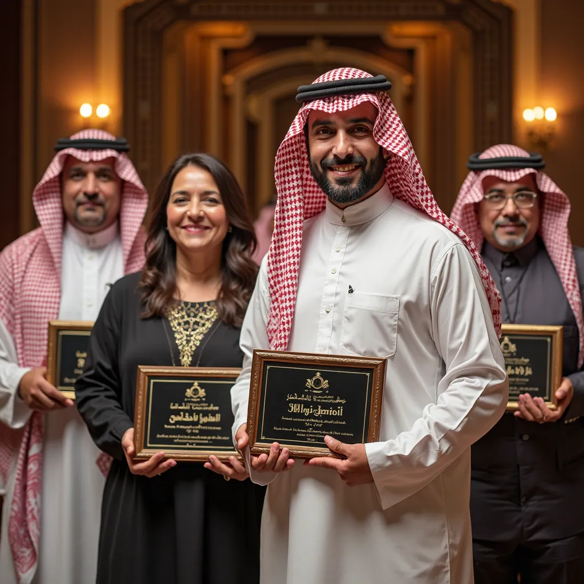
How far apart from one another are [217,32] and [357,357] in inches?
270

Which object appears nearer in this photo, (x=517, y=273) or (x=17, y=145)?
(x=517, y=273)

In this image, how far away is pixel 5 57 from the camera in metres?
6.81

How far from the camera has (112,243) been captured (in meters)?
3.22

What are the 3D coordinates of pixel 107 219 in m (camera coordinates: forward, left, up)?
(3.13, 0.75, 0.29)

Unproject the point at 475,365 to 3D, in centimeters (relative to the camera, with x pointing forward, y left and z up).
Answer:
(190, -45, -18)

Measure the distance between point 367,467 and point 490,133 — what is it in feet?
19.3

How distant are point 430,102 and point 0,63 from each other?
168 inches

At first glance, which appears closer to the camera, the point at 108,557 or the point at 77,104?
the point at 108,557

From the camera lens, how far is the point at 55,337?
2.77 meters

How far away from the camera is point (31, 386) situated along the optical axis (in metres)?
2.78

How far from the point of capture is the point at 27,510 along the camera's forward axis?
9.51 feet

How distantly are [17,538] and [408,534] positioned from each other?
1629 millimetres

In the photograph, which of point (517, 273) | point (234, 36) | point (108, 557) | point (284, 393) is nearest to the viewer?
point (284, 393)

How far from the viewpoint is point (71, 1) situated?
23.9 feet

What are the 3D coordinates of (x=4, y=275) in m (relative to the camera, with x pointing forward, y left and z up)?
(3.06, 1.14, 0.06)

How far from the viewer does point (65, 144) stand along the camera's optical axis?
10.4 feet

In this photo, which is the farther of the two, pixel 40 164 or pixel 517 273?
pixel 40 164

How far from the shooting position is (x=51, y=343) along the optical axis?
2770 millimetres

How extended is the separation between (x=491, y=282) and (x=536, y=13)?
586 centimetres

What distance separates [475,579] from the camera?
2717mm

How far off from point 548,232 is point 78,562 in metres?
2.18

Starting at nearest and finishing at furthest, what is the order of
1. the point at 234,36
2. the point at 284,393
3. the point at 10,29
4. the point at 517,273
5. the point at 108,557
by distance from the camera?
the point at 284,393
the point at 108,557
the point at 517,273
the point at 10,29
the point at 234,36
